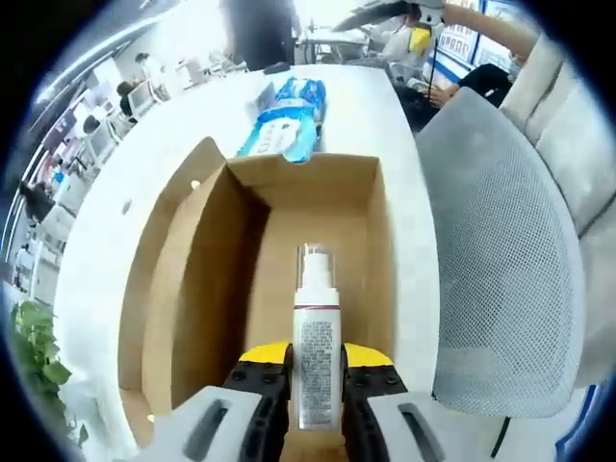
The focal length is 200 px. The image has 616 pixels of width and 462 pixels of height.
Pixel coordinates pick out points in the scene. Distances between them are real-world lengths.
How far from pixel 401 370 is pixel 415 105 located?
1.093 m

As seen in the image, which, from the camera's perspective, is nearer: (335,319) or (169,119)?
(335,319)

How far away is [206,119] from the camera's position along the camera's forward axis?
39.2 cm

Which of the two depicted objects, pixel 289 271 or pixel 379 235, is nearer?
pixel 379 235

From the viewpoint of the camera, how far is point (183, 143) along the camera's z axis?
0.358m

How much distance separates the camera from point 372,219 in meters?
0.205

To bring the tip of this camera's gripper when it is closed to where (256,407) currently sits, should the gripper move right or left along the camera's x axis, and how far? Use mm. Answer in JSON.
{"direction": "left", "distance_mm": 17}

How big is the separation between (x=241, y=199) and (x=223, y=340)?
0.155 meters

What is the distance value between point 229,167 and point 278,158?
5.5 cm

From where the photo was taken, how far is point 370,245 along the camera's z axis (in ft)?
0.695

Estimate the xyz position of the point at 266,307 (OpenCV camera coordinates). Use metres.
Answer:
(-0.056, 0.061, 0.210)

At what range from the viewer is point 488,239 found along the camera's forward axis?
18.1cm

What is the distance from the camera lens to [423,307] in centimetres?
20.1

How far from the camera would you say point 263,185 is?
209 millimetres

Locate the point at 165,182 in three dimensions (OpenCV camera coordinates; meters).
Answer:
(-0.312, -0.141, 0.310)

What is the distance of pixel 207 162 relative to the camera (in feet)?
0.613

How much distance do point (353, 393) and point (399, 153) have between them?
341 millimetres

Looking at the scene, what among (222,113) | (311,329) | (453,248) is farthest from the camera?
(222,113)

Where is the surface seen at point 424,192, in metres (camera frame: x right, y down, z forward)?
(0.157, -0.085, 0.259)

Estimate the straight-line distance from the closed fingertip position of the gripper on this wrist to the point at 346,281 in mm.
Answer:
99

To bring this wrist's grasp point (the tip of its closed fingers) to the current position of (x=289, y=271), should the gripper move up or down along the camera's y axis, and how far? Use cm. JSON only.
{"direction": "up", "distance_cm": 2.7}

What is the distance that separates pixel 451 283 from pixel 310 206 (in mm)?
208

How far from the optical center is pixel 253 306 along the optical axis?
21.1cm

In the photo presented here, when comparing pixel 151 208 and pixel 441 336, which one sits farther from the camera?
pixel 151 208

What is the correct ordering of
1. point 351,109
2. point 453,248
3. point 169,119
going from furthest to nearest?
1. point 169,119
2. point 351,109
3. point 453,248

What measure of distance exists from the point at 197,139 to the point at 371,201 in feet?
1.373

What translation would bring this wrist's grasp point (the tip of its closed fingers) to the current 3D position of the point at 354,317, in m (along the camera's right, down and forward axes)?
(0.041, 0.018, 0.075)
